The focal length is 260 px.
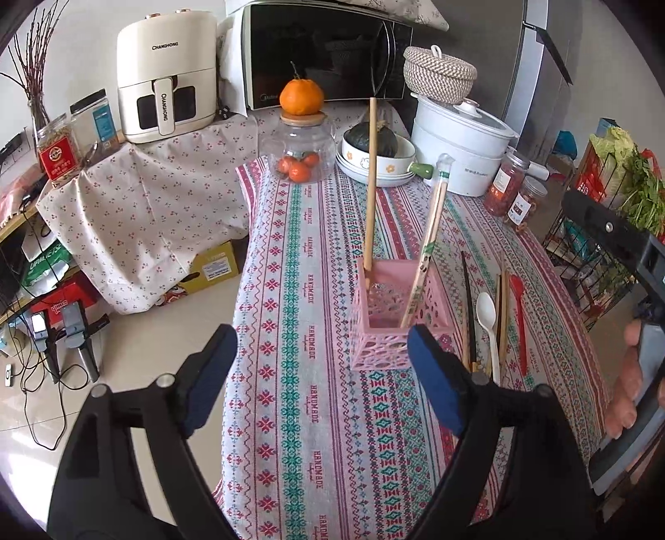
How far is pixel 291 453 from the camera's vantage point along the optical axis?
0.188 metres

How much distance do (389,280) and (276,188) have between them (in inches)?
11.86

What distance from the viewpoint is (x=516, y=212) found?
400mm

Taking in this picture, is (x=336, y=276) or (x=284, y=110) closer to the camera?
(x=336, y=276)

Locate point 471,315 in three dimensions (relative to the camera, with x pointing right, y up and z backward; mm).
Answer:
(201, -73, -295)

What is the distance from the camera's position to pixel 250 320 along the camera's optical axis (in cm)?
28.3

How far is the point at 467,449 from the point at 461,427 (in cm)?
1.1

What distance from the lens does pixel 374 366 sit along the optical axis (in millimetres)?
243

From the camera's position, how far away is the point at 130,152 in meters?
0.383

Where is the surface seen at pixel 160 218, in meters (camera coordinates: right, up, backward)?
(-0.380, 0.102, -0.515)

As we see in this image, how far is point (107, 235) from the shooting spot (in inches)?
16.51

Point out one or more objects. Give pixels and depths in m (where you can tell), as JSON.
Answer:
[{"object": "pink lattice basket", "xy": [399, 308]}, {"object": "patterned tablecloth", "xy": [316, 258], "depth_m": 0.347}, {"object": "plain bamboo chopstick", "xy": [370, 183], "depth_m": 0.178}, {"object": "dark squash", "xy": [358, 138], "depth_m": 0.428}, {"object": "white spoon", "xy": [487, 320], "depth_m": 0.287}, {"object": "white pot", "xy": [461, 150], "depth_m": 0.401}]

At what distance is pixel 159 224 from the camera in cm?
51.9

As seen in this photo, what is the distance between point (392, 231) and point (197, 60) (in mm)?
513

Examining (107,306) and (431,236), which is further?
(107,306)

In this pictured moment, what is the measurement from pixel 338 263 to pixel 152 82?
0.493m

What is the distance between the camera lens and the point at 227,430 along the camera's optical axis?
0.644ft

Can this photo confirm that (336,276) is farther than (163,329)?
No
